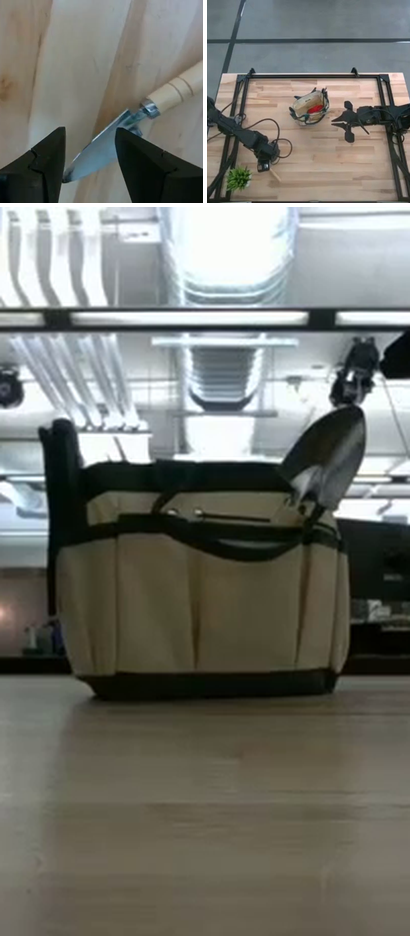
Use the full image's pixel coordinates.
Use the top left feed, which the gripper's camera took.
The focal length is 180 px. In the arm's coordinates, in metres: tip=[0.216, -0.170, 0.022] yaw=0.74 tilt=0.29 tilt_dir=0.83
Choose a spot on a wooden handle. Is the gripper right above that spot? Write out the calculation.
Wooden handle: at (200, 76)
Spot straight below the gripper: (75, 114)
Gap right in the picture ≈ 0.096 m
Gap up in the picture ≈ 0.027 m
Picture right, in the arm's axes = (cos(yaw), sin(yaw)) = (cos(0.74), sin(0.74)) = (0.738, 0.674)
Picture up, in the arm's axes = (-sin(yaw), cos(yaw)) = (-0.674, 0.738)
Move = gap right * picture right + gap up * picture up = 0.096 * (0.738, 0.674) + 0.027 * (-0.674, 0.738) = (0.053, 0.085) m
Target = tip + move = (0.216, -0.170) + (0.053, 0.085) = (0.269, -0.085) m
Length of the move = sqrt(0.053^2 + 0.085^2) = 0.100 m
Lined up (within 0.02 m)? 0.100 >= 0.02, so no
